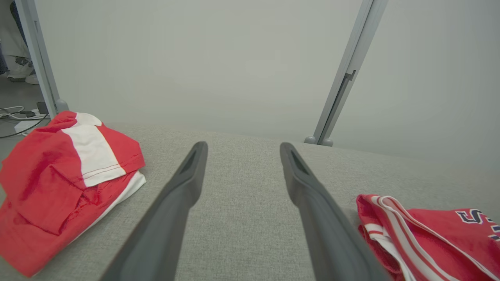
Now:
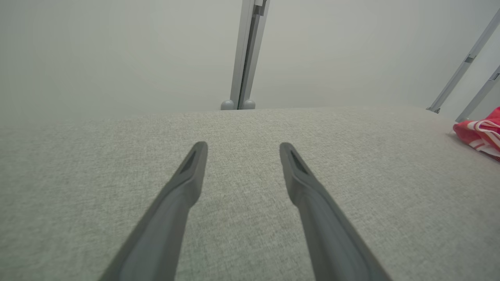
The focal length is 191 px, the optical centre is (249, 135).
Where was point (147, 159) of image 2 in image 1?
hidden
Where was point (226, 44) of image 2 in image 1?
[320, 97]
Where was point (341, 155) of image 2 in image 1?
[393, 184]
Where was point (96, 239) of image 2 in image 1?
[274, 180]
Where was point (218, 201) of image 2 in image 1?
[319, 183]
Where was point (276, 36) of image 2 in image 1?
[360, 95]
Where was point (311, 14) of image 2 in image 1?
[392, 82]
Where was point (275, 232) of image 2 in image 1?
[346, 201]
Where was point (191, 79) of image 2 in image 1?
[289, 117]
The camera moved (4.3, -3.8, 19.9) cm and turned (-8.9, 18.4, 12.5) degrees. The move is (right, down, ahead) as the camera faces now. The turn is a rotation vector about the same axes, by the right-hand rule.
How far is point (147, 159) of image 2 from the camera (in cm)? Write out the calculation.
Same point in image 1: hidden, so can't triangulate
Depth by eye ~ 17.4 cm
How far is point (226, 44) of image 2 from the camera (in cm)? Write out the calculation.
Same point in image 1: (320, 97)
Lens distortion: small
With the camera's turn undone = (320, 97) rotated by (8.9, -18.4, -12.5) degrees = (245, 60)
Disparity in x = 245 - 226 = 19 px
Pixels from centre = 245 - 249 = -4 px
Depth = (focal length * move right - pixels from centre * move ahead) / disparity = (191 * 4.3 - (-4) * 19.9) / 19 = (821.3 - (-79.6)) / 19 = 900.9 / 19 = 47.4 cm
